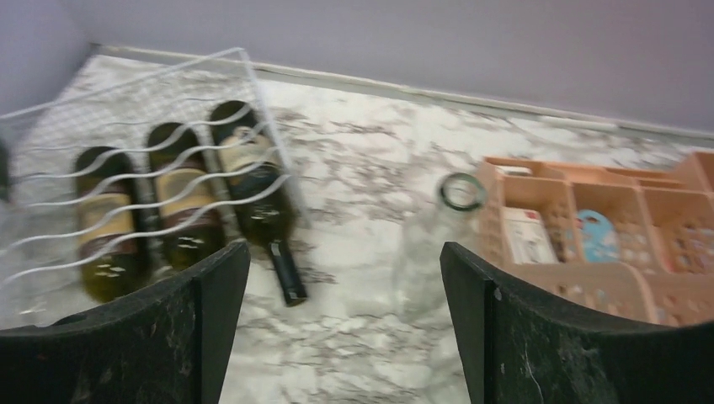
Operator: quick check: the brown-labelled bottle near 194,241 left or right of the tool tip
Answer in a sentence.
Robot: Aligning the TCP with the brown-labelled bottle near 194,241 requires a shift to the left.
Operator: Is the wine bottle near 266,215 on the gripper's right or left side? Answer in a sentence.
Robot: To bring the tool in line with the wine bottle near 266,215, nudge it left.
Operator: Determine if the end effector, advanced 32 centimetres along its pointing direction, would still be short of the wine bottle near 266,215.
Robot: No
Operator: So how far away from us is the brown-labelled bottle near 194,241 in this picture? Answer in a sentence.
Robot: The camera sees the brown-labelled bottle near 194,241 at a depth of 41.7 centimetres.
